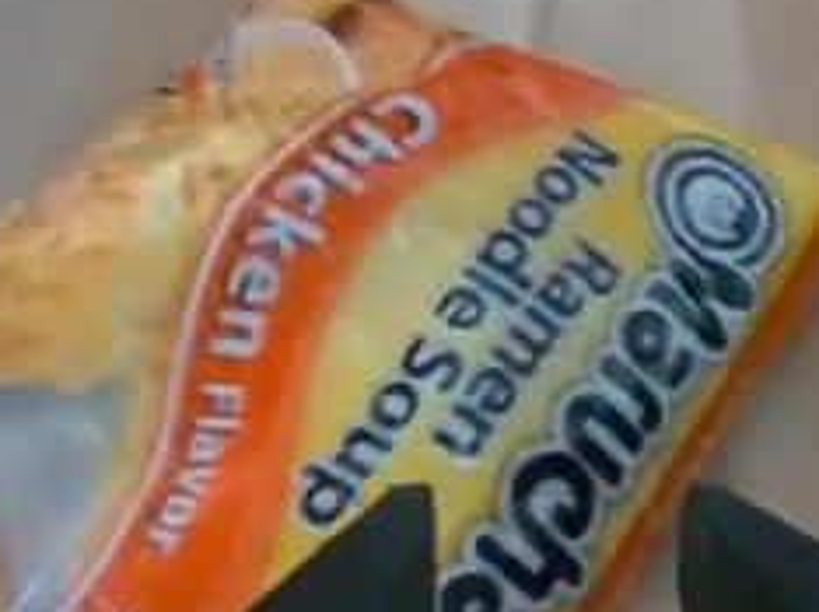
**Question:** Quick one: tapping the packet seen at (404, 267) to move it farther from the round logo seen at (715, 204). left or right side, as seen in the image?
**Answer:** right

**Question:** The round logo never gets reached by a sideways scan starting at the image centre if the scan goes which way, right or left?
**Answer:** left

